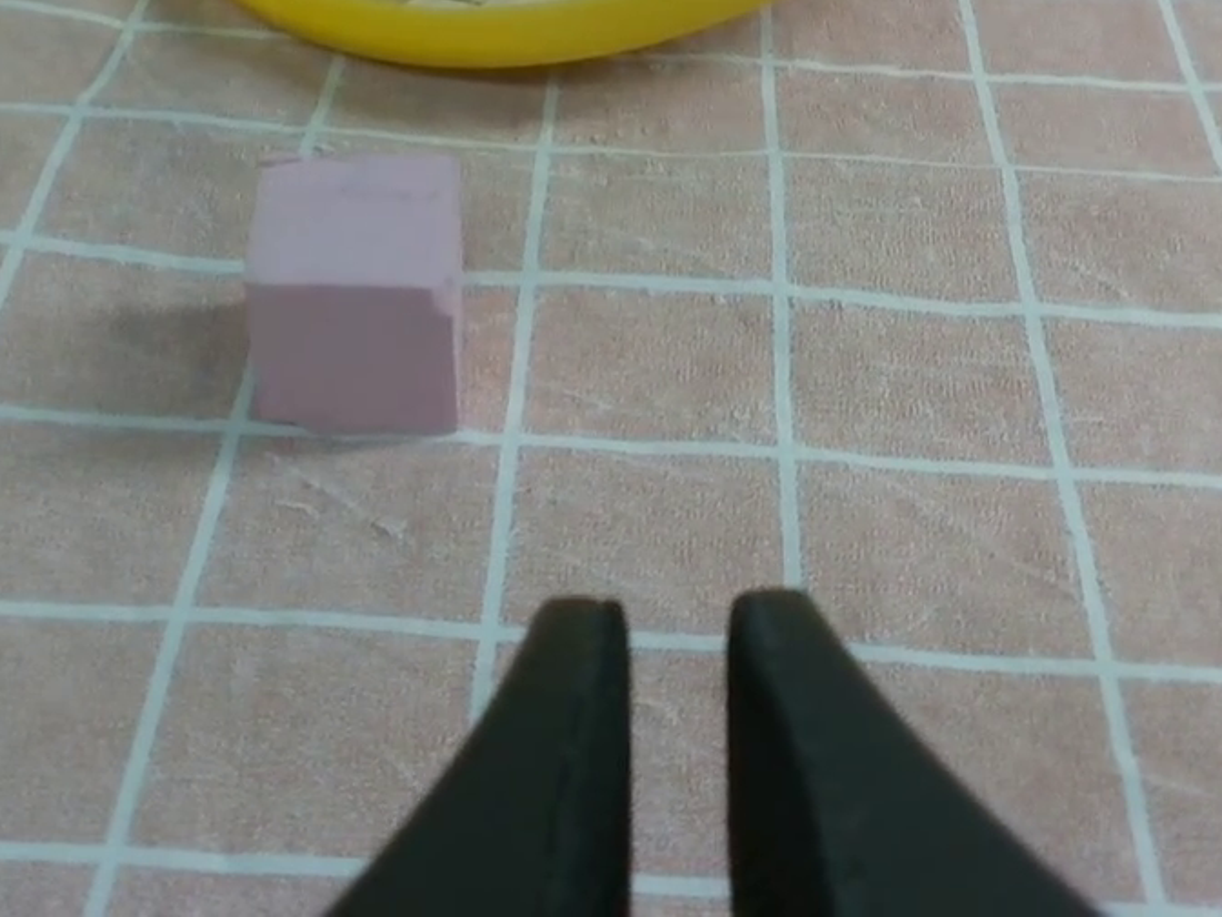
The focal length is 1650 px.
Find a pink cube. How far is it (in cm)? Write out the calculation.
Position in the image: (357, 241)
Edges: (355, 157), (355, 433)
Size in pixels = 433 − 157 = 276 px
Actual size ≈ 4.7 cm
Depth = focal length × actual size / size in pixels = 1650 × 4.7 / 276 = 28.1 cm
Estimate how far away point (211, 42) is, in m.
0.367
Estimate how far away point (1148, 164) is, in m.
0.347
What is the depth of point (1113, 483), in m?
0.282
